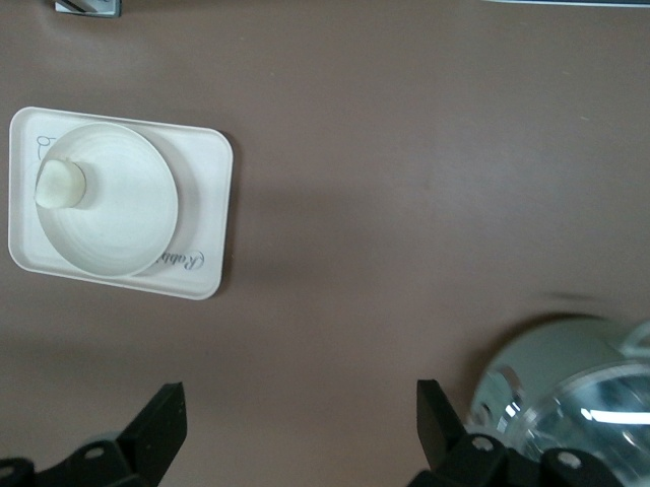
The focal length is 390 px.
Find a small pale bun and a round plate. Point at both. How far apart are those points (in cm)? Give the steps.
Small pale bun: at (60, 183), depth ~ 48.7 cm
Round plate: at (122, 217), depth ~ 52.0 cm
Difference in the image plane ~ 7.3 cm
Depth difference = 52.0 - 48.7 = 3.3 cm
Straight-line distance = sqrt(difference in the image plane**2 + depth difference**2) = sqrt(7.3**2 + 3.3**2) = 8.0 cm
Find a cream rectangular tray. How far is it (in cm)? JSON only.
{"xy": [207, 213], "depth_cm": 50.6}
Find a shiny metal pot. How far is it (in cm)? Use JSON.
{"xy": [568, 396], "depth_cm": 36.0}
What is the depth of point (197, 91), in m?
0.49
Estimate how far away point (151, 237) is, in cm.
51.9
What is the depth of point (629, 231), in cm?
45.1
